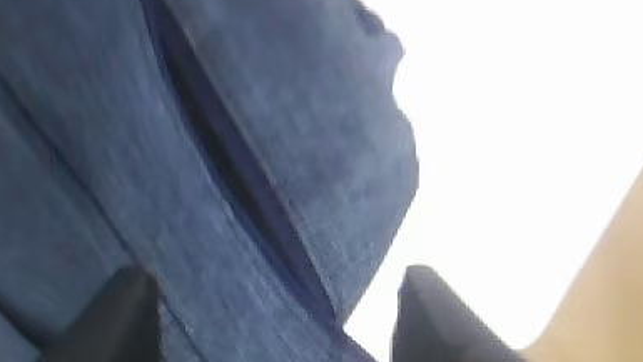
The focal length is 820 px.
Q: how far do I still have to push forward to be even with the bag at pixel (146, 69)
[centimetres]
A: 7.6
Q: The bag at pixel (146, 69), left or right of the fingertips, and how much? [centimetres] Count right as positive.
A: -2.9
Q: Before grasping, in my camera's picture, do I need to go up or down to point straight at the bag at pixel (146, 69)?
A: up
